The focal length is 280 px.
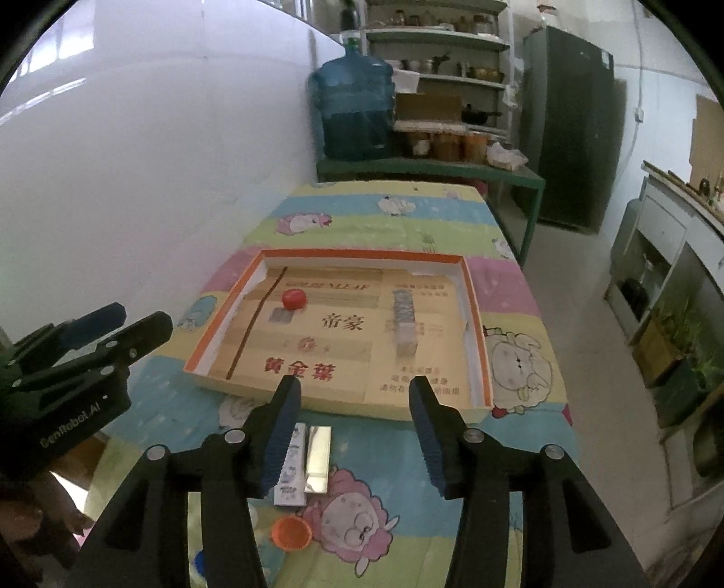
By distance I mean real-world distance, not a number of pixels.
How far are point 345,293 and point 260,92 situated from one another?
0.526 meters

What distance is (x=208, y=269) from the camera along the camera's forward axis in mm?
423

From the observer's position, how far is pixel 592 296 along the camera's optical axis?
1.067 meters

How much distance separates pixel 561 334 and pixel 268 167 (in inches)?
47.07

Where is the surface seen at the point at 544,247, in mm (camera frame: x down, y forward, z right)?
(-378, 1393, 1138)

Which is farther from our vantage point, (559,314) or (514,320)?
(559,314)

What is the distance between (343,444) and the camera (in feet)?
0.729

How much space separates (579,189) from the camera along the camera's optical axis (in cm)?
139.1

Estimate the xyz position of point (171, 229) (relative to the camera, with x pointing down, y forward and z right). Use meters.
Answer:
(-0.115, 0.327, -0.269)

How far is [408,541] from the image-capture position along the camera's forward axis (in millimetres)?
156

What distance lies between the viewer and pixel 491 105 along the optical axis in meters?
1.506

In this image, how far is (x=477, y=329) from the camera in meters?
0.274

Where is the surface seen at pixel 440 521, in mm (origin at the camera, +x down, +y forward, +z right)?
(166, 165, 65)

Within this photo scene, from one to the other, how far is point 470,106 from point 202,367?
2199mm

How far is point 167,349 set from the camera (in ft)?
1.015

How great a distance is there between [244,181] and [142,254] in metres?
0.288

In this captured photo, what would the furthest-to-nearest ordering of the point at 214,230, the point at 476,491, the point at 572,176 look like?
the point at 572,176 > the point at 214,230 > the point at 476,491

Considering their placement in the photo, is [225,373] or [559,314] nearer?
[225,373]

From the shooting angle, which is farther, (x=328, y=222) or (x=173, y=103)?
(x=328, y=222)

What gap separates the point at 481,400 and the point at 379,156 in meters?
0.876

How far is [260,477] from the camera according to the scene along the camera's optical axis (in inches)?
2.47

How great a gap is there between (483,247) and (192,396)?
48.2cm

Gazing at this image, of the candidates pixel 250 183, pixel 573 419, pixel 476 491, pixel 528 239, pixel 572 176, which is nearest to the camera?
pixel 476 491
